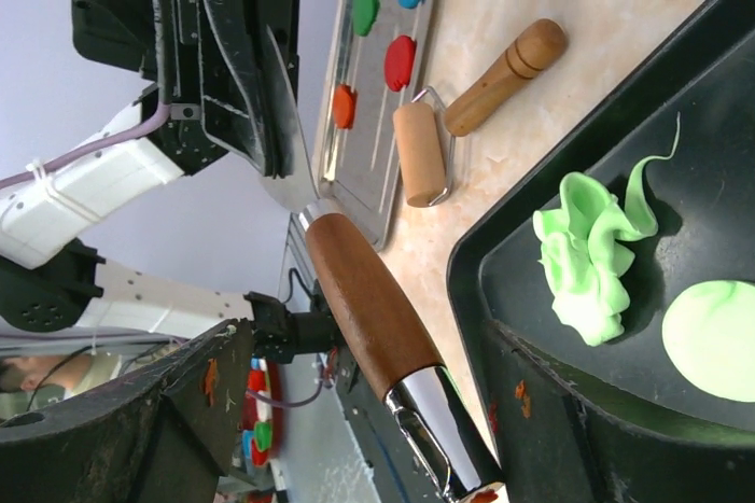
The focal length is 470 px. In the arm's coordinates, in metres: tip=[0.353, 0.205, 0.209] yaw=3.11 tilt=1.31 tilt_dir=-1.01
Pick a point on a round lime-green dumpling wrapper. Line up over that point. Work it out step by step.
Round lime-green dumpling wrapper: at (738, 334)
Going straight down, the gripper lands at: (700, 313)
Offset right in the image ~ 0.016 m
Offset up in the image ~ -0.009 m
Image right, in the arm's axes = (cos(yaw), sin(yaw)) = (cos(3.11), sin(3.11)) = (-1.000, 0.032)
Image up, in the arm's axes = (-sin(yaw), cos(yaw)) = (-0.032, -1.000)
Move = offset right * image right + offset up * image up = 0.016 * (-1.000, 0.032) + (-0.009) * (-0.032, -1.000) = (-0.016, 0.010) m
Goal = tip + move = (0.353, 0.205) + (-0.016, 0.010) = (0.337, 0.215) m
Length of the move = sqrt((-0.016)**2 + 0.010**2) = 0.019 m
Lined up before moving (within 0.02 m)? 0.019 < 0.02, so yes
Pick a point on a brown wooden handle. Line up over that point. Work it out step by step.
Brown wooden handle: at (534, 51)
Going straight down, the gripper lands at: (700, 313)
Offset right in the image ~ -0.086 m
Offset up in the image ~ 0.171 m
Image right, in the arm's axes = (cos(yaw), sin(yaw)) = (cos(3.11), sin(3.11)) = (-1.000, 0.032)
Image up, in the arm's axes = (-sin(yaw), cos(yaw)) = (-0.032, -1.000)
Move = offset right * image right + offset up * image up = -0.086 * (-1.000, 0.032) + 0.171 * (-0.032, -1.000) = (0.081, -0.174) m
Goal = tip + move = (0.353, 0.205) + (0.081, -0.174) = (0.434, 0.031) m
Length of the move = sqrt(0.081**2 + (-0.174)**2) = 0.192 m
Lined up before moving (within 0.02 m)? 0.192 >= 0.02, so no
